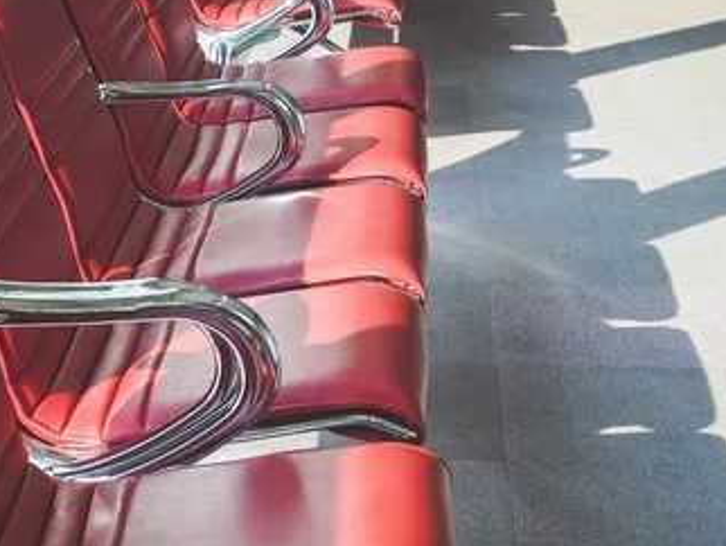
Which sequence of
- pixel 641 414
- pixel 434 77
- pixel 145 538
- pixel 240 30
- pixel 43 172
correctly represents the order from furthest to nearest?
pixel 434 77
pixel 240 30
pixel 641 414
pixel 43 172
pixel 145 538

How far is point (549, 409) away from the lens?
3452 millimetres

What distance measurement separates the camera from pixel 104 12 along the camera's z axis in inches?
114

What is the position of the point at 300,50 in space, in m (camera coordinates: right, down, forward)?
(-0.14, -0.52, 4.25)

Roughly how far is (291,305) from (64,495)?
58 centimetres

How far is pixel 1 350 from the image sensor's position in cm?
222

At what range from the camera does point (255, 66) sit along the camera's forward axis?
4.01 metres

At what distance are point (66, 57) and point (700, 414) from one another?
148cm

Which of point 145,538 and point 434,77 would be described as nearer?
point 145,538

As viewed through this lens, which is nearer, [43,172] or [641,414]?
[43,172]

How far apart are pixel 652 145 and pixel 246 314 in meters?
3.20

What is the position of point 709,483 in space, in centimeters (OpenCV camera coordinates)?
(60, 37, 319)

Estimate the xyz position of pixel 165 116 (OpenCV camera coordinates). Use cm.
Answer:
(-35, -28, 327)

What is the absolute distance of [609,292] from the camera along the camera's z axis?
4.04 m

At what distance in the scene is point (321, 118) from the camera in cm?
353

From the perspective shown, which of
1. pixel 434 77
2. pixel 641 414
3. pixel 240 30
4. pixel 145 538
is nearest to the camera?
pixel 145 538

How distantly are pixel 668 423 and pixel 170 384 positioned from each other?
134 centimetres

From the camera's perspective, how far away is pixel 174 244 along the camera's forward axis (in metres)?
2.92

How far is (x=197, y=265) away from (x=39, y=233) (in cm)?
48

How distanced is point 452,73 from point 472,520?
292 cm

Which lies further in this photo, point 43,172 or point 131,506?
point 43,172

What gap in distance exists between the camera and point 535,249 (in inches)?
168

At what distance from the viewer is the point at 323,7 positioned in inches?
165
